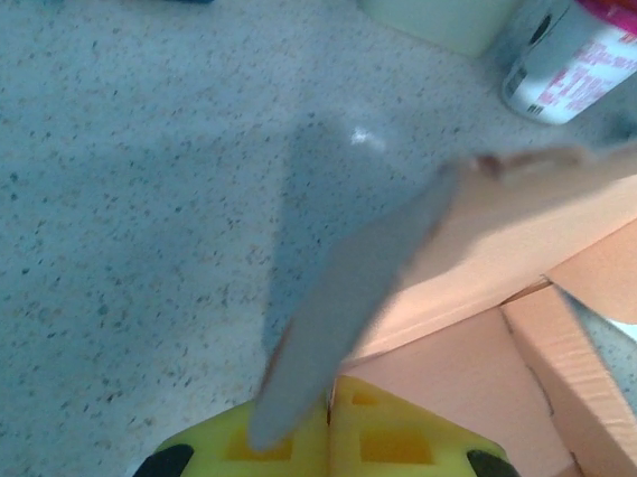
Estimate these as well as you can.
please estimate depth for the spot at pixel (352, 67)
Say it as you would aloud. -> Thirty-two centimetres.
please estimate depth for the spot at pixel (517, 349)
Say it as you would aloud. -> Twenty-four centimetres.
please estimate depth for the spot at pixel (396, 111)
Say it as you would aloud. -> Thirty-one centimetres.
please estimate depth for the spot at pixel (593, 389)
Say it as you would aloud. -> Twenty-one centimetres.
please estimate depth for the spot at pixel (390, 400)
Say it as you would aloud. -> Eight centimetres.
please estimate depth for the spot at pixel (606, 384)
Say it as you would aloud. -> Twenty centimetres.
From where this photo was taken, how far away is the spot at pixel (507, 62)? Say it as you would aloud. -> Thirty-seven centimetres.
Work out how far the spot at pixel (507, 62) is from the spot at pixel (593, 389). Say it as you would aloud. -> Twenty-eight centimetres.
